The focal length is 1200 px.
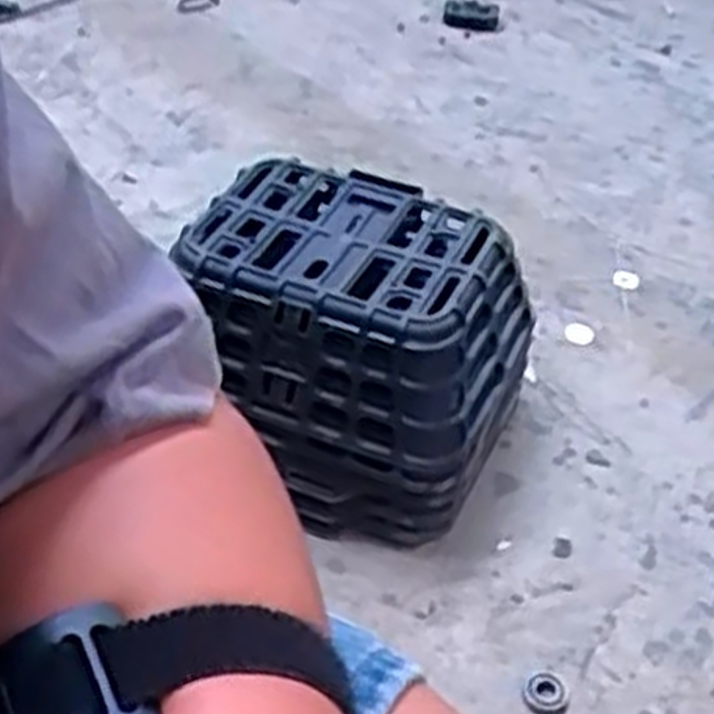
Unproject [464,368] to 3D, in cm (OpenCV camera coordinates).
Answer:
(8.7, 1.0, 97.4)

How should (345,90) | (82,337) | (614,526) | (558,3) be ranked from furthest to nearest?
(558,3)
(345,90)
(614,526)
(82,337)

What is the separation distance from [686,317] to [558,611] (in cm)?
42.6

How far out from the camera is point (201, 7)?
1669mm

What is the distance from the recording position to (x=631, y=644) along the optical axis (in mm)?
992

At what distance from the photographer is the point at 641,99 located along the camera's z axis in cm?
159.7

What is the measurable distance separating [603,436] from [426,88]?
62.3 centimetres

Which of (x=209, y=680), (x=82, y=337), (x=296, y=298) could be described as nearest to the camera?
(x=209, y=680)

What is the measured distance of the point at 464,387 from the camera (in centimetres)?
97.2

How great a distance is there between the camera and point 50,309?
299 millimetres

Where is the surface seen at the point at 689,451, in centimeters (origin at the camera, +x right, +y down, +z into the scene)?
(32.1, 9.1, 115.6)

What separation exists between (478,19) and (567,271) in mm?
521

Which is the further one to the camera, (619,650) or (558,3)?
(558,3)

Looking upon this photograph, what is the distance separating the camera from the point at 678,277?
133.8 cm

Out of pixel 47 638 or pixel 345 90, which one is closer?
pixel 47 638

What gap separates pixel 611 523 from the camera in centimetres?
108.2

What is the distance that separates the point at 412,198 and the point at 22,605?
31.77 inches

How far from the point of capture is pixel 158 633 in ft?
0.911

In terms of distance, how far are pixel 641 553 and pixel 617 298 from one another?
0.344 metres

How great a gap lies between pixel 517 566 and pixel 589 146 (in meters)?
0.667

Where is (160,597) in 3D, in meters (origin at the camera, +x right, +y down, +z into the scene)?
(-0.046, 0.056, 0.282)

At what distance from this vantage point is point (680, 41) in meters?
1.719

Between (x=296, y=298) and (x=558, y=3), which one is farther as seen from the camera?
(x=558, y=3)
